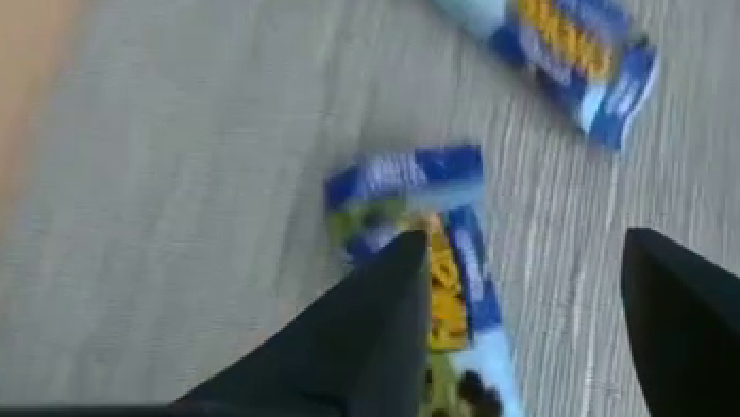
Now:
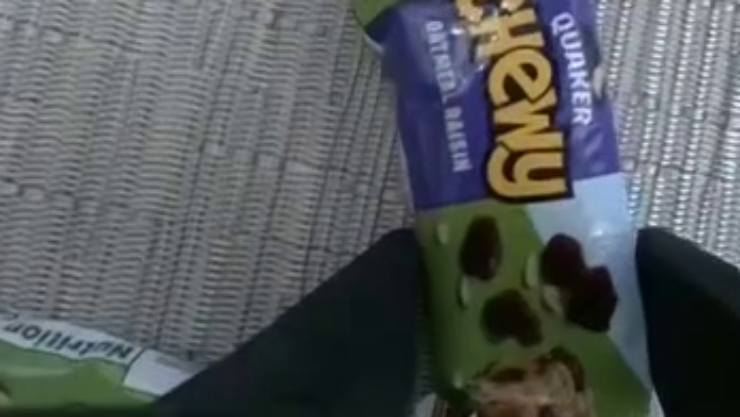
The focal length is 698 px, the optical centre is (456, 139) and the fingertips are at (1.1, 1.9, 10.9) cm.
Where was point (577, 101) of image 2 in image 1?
[474, 287]
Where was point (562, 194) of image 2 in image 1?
[467, 346]
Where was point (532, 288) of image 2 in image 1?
[452, 405]
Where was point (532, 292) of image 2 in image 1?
[452, 408]
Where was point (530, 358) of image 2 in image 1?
out of view
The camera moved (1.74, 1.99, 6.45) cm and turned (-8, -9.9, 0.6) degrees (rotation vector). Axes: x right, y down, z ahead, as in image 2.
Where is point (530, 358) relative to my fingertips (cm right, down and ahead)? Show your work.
Same point in image 1: out of view, so can't triangulate
Depth by eye ≈ 8.9 cm
Right of the camera = (x − centre x) × depth / focal length = (530 − 456) × 8.9 / 698 = 0.9 cm
Down from the camera = (y − centre y) × depth / focal length = (358 − 139) × 8.9 / 698 = 2.8 cm
Offset = (right, down, depth) − fingertips = (0.9, 2.8, 8.9) − (1.1, 1.9, 10.9) = (-0.2, 0.9, -2.0) cm
Would closing now pinch that exact spot? yes
